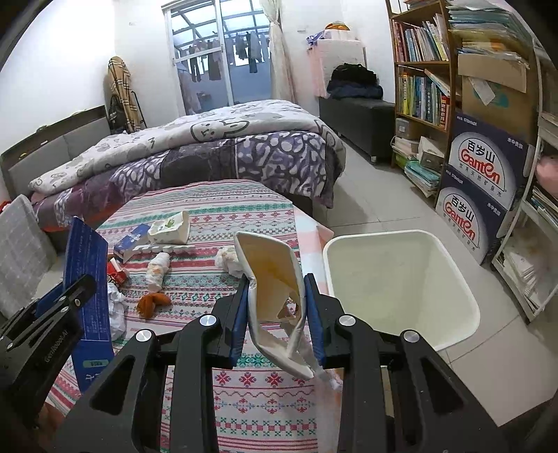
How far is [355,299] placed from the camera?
43.4 cm

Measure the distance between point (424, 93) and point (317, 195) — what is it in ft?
2.783

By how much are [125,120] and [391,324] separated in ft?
9.645

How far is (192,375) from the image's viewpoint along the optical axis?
47mm

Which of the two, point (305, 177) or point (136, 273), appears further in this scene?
point (305, 177)

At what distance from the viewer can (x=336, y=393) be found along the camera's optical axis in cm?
16.6

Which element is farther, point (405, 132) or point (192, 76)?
point (192, 76)

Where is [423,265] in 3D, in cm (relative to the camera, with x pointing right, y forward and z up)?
(28.0, 34.5, -7.2)

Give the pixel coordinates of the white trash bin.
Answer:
[464, 279]

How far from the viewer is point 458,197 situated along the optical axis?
24.56 inches

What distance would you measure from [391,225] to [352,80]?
1.499 m

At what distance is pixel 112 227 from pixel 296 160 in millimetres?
563

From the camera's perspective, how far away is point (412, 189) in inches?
38.61

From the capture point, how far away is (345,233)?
0.767 metres

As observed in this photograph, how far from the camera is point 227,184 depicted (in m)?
0.574

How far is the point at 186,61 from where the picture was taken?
190.8 cm

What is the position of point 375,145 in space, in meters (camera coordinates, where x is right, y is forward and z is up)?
(0.588, 1.157, 0.506)

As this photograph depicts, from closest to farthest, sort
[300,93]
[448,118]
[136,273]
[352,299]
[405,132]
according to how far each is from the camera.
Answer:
[136,273] < [352,299] < [448,118] < [405,132] < [300,93]

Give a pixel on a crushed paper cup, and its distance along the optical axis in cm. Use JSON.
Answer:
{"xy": [276, 279], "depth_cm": 11.9}
